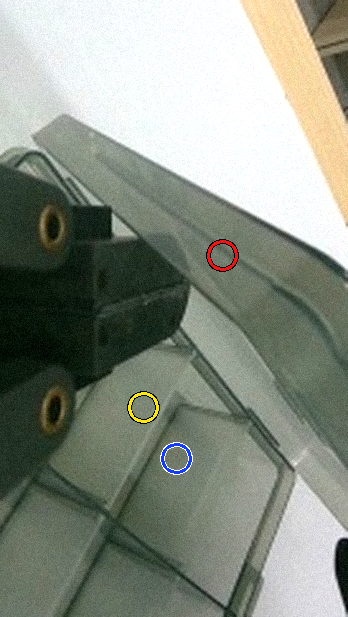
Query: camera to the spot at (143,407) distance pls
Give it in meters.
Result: 0.20
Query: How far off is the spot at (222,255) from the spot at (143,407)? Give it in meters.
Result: 0.13
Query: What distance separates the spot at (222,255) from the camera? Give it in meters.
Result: 0.08
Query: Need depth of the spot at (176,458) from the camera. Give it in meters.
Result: 0.25
